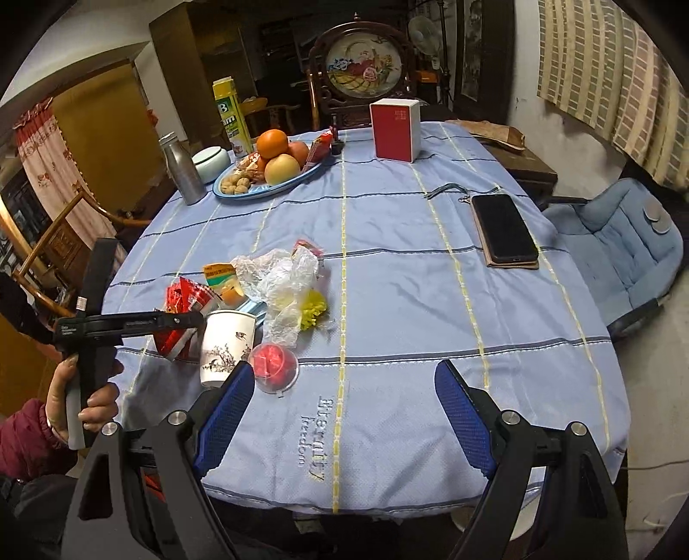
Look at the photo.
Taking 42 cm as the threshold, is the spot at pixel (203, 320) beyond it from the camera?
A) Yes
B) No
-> B
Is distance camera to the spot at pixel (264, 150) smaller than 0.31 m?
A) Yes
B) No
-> B
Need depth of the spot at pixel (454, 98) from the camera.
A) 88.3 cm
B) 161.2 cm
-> B
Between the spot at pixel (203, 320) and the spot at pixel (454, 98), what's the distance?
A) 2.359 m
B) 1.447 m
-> A
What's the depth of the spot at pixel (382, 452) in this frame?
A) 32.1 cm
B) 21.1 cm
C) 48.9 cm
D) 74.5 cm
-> B
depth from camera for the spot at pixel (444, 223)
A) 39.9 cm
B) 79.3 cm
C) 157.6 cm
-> A
